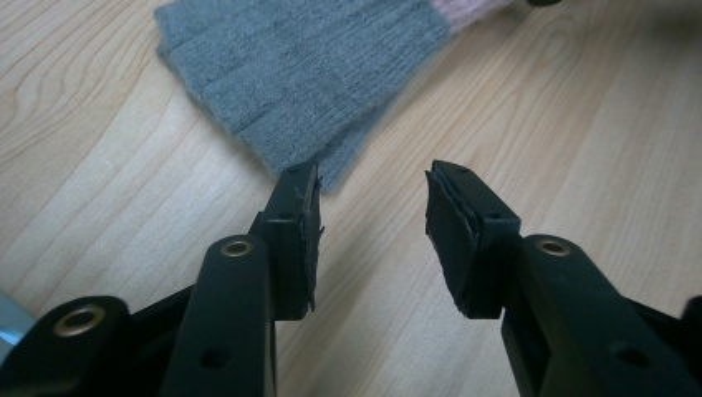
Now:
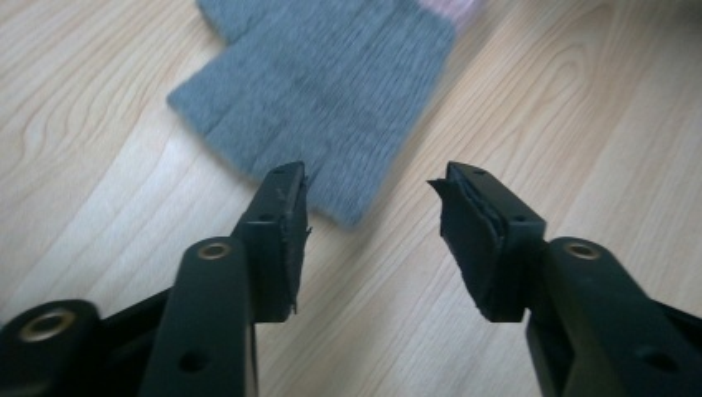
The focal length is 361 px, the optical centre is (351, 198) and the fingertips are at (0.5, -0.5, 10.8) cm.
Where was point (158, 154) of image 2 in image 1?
[160, 113]
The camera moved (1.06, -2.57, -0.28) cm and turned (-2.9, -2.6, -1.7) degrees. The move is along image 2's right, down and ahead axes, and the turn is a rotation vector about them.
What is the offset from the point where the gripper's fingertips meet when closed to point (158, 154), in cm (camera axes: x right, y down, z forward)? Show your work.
In image 1: (160, 113)
Lens distortion: small
Without the rotation = (160, 113) rotated by (2.9, 2.6, 1.7) degrees = (181, 90)
Parallax in y = 90 − 154 = -64 px
Pixels from centre = 90 − 198 = -108 px
Depth = (focal length × move down − pixels from centre × move ahead) / parallax = (361 × (-2.57) − (-108) × (-0.28)) / (-64) = (-927.77 − 30.24) / (-64) = -958.01 / (-64) = 15.0 cm
Right of the camera = (x − centre x) × depth / focal length = (158 − 351) × 15.0 / 361 = -8.0 cm
Down from the camera = (y − centre y) × depth / focal length = (154 − 198) × 15.0 / 361 = -1.8 cm
Offset = (right, down, depth) − fingertips = (-8.0, -1.8, 15.0) − (0.5, -0.5, 10.8) = (-8.5, -1.3, 4.2) cm
Between the fingers? no
